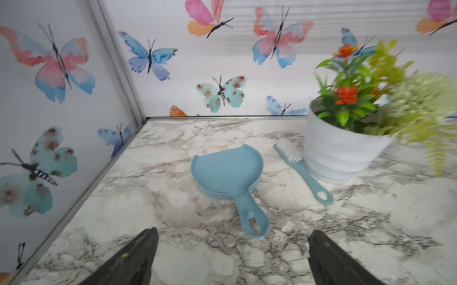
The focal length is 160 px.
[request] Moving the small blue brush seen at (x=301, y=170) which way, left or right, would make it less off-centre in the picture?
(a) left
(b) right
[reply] a
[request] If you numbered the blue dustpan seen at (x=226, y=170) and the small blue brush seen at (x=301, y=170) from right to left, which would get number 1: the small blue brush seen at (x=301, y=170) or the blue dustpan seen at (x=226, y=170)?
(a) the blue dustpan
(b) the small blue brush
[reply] b
